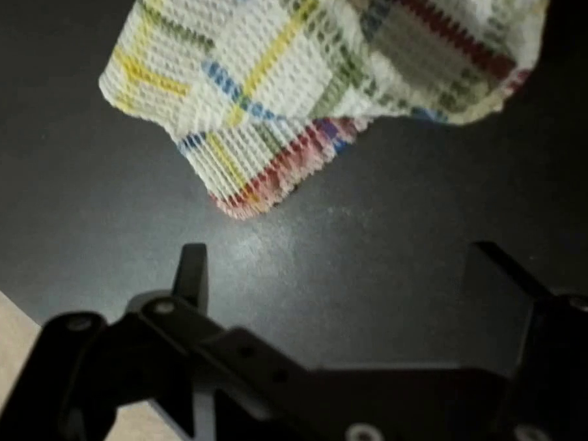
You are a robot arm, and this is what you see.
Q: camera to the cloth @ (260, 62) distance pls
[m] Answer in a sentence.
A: The cloth @ (260, 62) has a depth from the camera of 0.188 m.
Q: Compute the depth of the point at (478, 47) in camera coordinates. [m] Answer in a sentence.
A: Looking through the camera, the point at (478, 47) is about 0.164 m away.
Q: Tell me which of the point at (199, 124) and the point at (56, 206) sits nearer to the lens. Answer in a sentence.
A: Looking at the point at (199, 124) and the point at (56, 206), what sits nearer the lens is the point at (199, 124).
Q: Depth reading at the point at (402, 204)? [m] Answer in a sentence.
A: The camera's distance to the point at (402, 204) comes out to 0.213 m.
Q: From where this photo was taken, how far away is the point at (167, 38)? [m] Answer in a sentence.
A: The depth of the point at (167, 38) is 0.210 m.
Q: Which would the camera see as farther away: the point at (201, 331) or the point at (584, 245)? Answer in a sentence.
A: Comparing the point at (584, 245) and the point at (201, 331), the more distant object is the point at (584, 245).
